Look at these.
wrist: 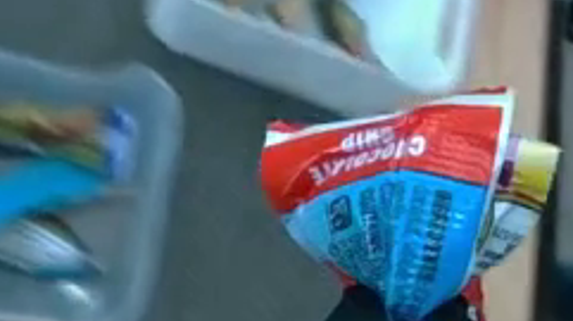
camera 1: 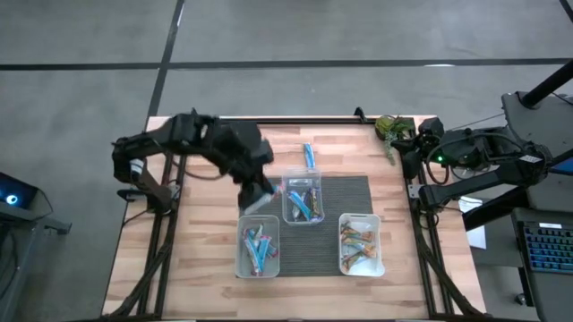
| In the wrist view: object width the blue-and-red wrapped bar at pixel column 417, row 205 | 0.036 m |
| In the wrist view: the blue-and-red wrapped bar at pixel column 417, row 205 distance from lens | 0.096 m |
